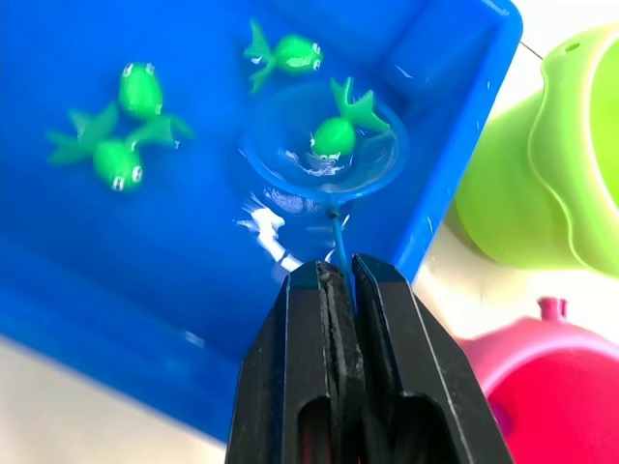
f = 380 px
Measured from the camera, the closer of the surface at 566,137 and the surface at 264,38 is the surface at 566,137.
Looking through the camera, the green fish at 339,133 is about 172 mm away.
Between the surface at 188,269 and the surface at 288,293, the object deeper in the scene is the surface at 188,269.
